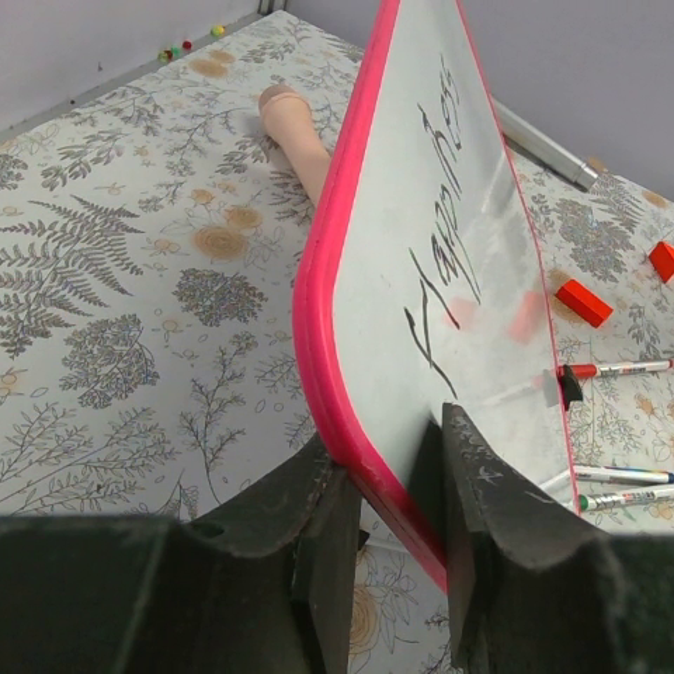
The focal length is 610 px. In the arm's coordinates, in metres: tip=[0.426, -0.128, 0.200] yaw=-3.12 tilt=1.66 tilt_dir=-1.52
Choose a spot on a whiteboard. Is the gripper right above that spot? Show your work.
Whiteboard: pixel (423, 330)
Where the gripper would land: (398, 419)
Offset right in the image: about 0.002 m
Offset up in the image: about 0.021 m
Image right, in the arm's axes = (cos(yaw), sin(yaw)) = (cos(-3.12), sin(-3.12)) = (-1.000, -0.022)
Image up, in the arm's axes = (-sin(yaw), cos(yaw)) = (0.022, -1.000)
Move = offset right * image right + offset up * image up = 0.002 * (-1.000, -0.022) + 0.021 * (0.022, -1.000) = (-0.002, -0.021) m
Goal = tip + move = (0.426, -0.128) + (-0.002, -0.021) = (0.424, -0.149) m
Distance to move = sqrt((-0.002)^2 + (-0.021)^2) = 0.021 m
Lined up (within 0.02 m)? 0.021 >= 0.02, so no
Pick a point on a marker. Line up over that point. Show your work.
Marker: pixel (663, 492)
Where the gripper would land: (398, 419)
Offset right in the image: about 0.259 m
Offset up in the image: about 0.141 m (measured in the arm's xy plane; from this camera angle, the point appears below the landing spot)
Image right, in the arm's axes = (cos(yaw), sin(yaw)) = (cos(-3.12), sin(-3.12)) = (-1.000, -0.022)
Image up, in the arm's axes = (-sin(yaw), cos(yaw)) = (0.022, -1.000)
Move = offset right * image right + offset up * image up = 0.259 * (-1.000, -0.022) + 0.141 * (0.022, -1.000) = (-0.256, -0.147) m
Goal = tip + move = (0.426, -0.128) + (-0.256, -0.147) = (0.170, -0.275) m
Distance to move = sqrt((-0.256)^2 + (-0.147)^2) = 0.295 m
Already lined up (within 0.02 m)? 0.295 >= 0.02, so no
